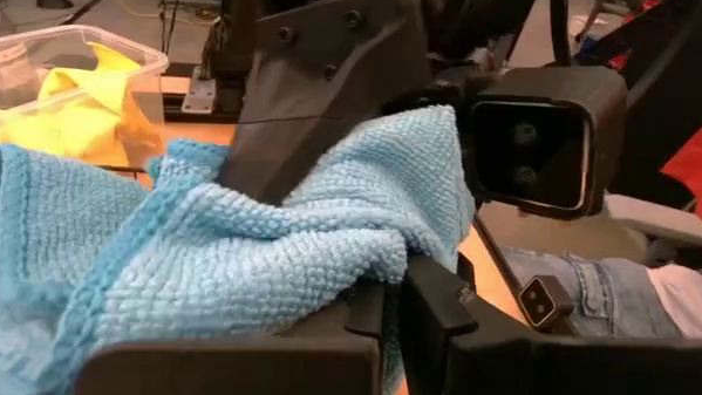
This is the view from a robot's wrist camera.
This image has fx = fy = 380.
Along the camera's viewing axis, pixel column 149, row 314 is 3 in out.
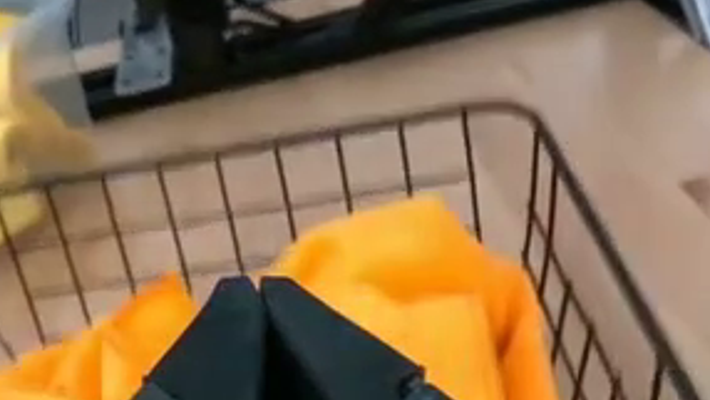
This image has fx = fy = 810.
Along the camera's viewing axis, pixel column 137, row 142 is 26 in out.
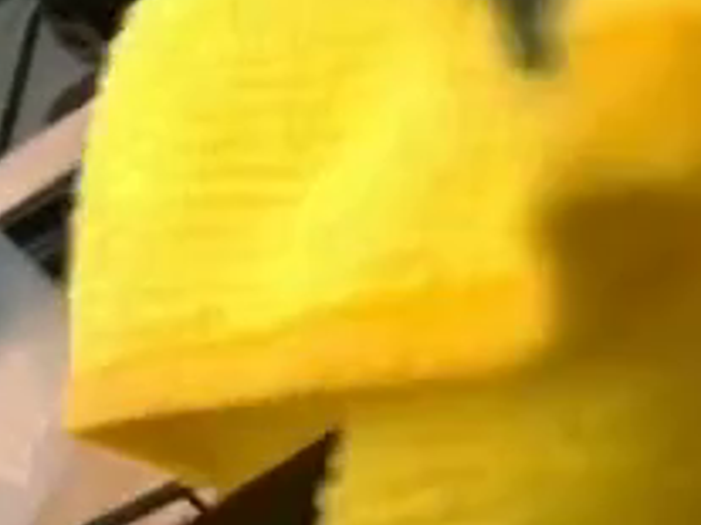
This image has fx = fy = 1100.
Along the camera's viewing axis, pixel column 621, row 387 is 3 in out.
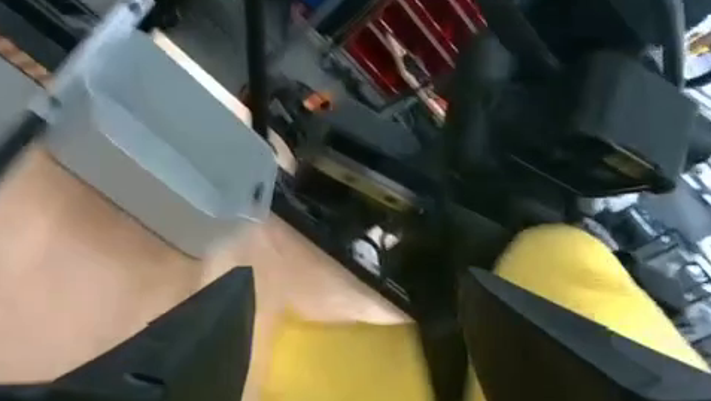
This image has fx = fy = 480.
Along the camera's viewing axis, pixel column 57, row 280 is 13 in out.
